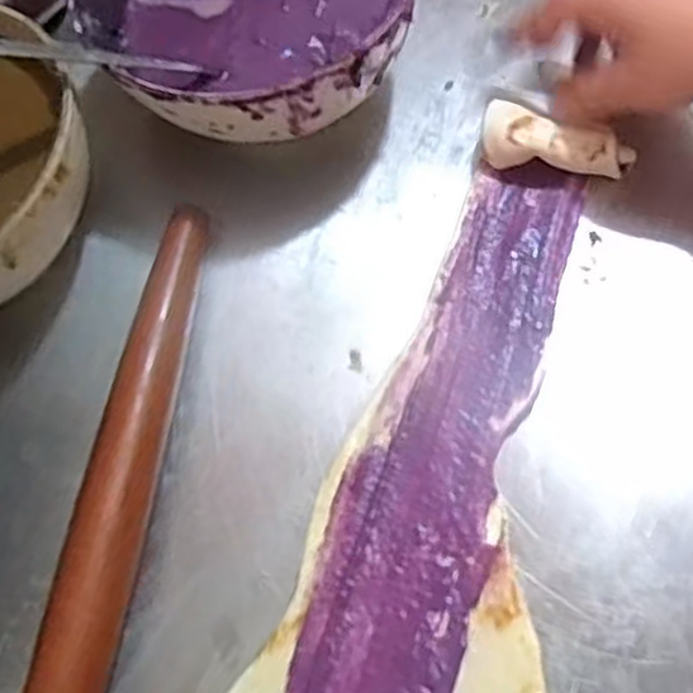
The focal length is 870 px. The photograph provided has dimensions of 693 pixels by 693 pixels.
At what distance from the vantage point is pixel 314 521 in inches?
16.02

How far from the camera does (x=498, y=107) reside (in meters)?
0.471

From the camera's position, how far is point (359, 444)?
41.6 cm

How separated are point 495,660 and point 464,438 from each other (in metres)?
0.097

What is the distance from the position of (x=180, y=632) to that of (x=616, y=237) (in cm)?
28.3

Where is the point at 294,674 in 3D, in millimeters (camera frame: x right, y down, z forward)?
(-20, 138, 385)

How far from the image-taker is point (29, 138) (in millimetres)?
454

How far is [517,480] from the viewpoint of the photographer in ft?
1.302

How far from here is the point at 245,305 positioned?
0.460 m

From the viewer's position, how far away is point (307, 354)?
0.445 metres

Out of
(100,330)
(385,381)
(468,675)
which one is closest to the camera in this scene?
(468,675)

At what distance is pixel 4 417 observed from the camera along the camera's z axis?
46.4cm

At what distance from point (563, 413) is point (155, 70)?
10.33 inches

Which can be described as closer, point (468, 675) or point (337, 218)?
point (468, 675)

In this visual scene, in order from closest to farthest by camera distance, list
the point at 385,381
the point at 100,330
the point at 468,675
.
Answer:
the point at 468,675 < the point at 385,381 < the point at 100,330

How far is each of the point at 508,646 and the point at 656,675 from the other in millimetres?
62

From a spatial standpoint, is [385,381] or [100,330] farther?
[100,330]

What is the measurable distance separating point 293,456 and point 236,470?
0.089ft

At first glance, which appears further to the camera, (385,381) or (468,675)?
(385,381)

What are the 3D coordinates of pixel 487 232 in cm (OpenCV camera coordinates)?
(7.5, -6.1, 44.9)

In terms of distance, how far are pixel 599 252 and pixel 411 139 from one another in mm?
130

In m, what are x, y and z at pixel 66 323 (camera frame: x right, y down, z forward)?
(-0.144, -0.014, 0.477)

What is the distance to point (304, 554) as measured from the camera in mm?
404
